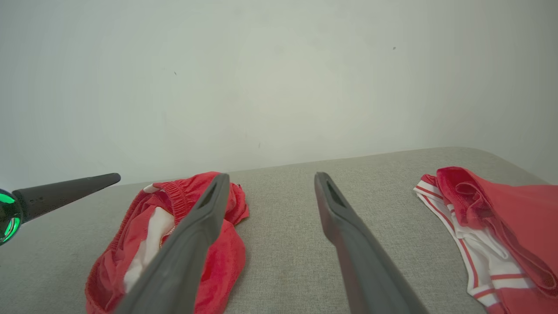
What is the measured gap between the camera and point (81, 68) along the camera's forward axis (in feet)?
1.956

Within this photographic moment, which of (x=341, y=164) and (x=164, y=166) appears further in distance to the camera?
(x=164, y=166)

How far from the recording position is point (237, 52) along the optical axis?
54.6 centimetres

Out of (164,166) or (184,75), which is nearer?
(184,75)

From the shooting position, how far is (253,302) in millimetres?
208

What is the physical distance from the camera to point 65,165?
0.748m

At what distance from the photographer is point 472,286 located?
0.593 ft

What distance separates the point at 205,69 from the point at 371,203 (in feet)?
1.768

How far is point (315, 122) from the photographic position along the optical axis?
1.994 feet

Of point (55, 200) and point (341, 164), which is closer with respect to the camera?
point (55, 200)

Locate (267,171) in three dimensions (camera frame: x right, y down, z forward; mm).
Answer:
(-28, -2, 460)

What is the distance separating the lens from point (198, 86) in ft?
1.939

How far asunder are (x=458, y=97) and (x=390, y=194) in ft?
1.487

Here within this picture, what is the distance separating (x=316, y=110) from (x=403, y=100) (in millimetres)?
231

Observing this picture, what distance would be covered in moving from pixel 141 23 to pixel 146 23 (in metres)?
0.012

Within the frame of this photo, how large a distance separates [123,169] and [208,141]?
13.64 inches

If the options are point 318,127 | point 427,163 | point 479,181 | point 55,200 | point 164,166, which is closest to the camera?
point 55,200

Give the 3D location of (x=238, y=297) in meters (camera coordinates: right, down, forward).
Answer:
(-0.043, 0.129, 0.214)

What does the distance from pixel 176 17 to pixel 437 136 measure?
2.546 feet

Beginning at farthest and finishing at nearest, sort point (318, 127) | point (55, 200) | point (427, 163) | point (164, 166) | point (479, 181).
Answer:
point (164, 166) > point (318, 127) > point (427, 163) > point (479, 181) > point (55, 200)

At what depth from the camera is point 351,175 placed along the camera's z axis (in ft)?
1.250

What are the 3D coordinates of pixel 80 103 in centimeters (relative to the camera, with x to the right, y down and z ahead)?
(-63.2, -21.8, 64.0)

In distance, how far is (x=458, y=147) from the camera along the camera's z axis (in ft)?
1.462
